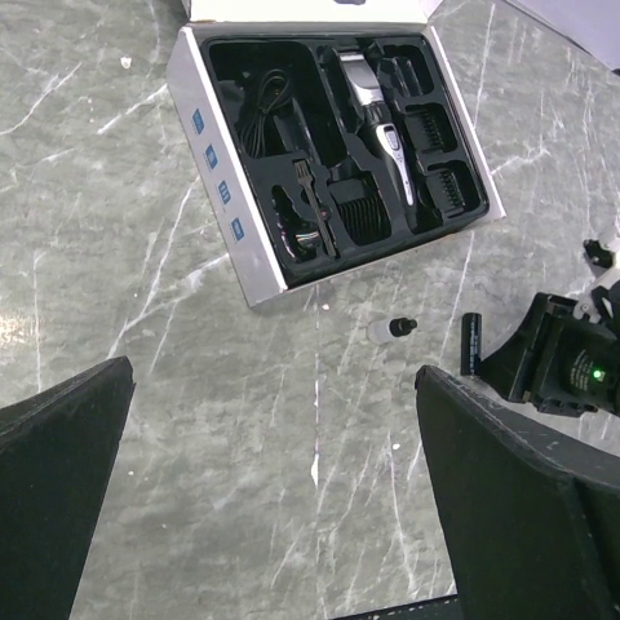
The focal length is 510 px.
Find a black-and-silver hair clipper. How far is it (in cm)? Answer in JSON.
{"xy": [381, 138], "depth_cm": 45.2}
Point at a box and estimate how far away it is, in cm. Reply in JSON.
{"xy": [379, 207], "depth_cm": 43.8}
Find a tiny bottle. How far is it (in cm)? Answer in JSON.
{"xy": [385, 330], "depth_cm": 46.3}
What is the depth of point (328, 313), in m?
0.451
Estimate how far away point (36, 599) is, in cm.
9.7
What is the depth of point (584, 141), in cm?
71.3
